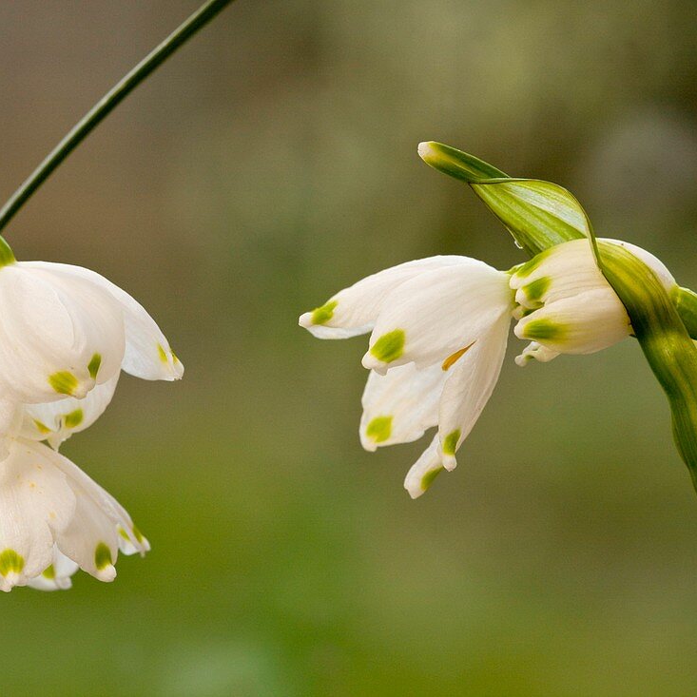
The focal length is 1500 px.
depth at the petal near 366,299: 5.6 inches
